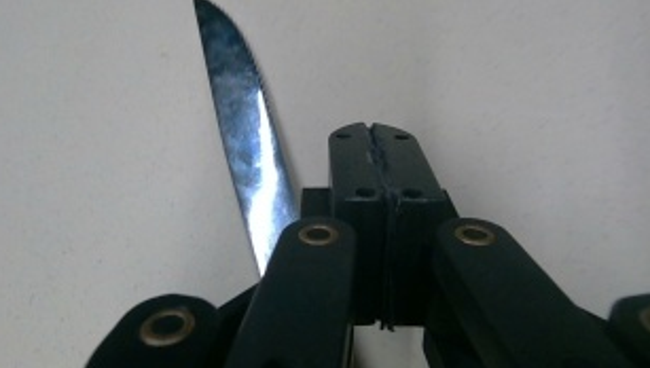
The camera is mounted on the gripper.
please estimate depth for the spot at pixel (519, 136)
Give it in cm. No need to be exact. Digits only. 11
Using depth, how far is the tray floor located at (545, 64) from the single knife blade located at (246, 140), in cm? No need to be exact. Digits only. 8
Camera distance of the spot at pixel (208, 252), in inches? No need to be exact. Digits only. 5
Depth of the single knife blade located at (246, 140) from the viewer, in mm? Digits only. 127
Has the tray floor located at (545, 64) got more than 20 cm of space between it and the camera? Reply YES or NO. NO
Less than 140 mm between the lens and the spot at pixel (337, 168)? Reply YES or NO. YES
